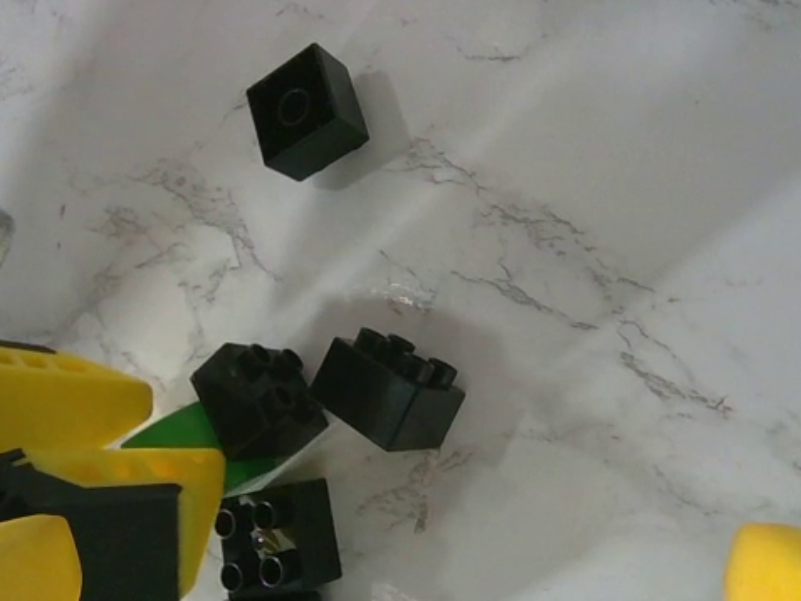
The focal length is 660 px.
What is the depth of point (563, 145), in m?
0.194
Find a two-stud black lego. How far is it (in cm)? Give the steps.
Pixel: (306, 109)
Endpoints: (277, 69), (332, 161)
Apparent span = sqrt((332 - 277)^2 + (161 - 69)^2) = 107 px
Physical span ≈ 3.6 cm
Distance from the camera = focal length * physical span / apparent span = 660 * 3.6 / 107 = 22.2 cm
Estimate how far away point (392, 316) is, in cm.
21.4
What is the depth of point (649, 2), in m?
0.188
